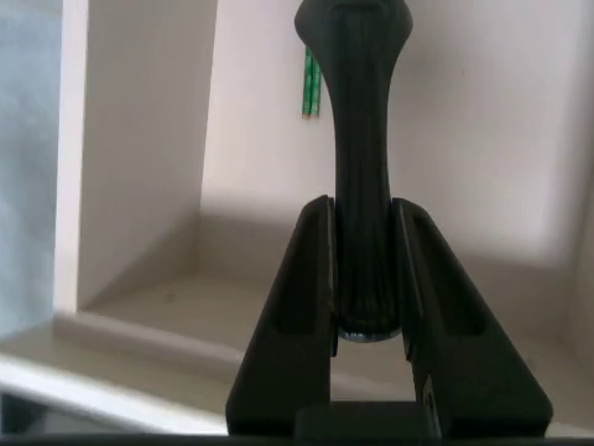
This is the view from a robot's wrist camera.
Of pixel (x=92, y=21) and pixel (x=572, y=157), the shallower in depth is pixel (x=92, y=21).
As far as I can tell, pixel (x=188, y=63) is 344 mm from the camera.
From the lens, pixel (x=543, y=55) is about 299 mm away.
distance from pixel (x=572, y=157) to pixel (x=531, y=93) is roughly 62 mm
Pixel (x=531, y=93) sits 308 mm from the camera.
Along the camera's viewing axis, pixel (x=447, y=174) is 339 mm out.
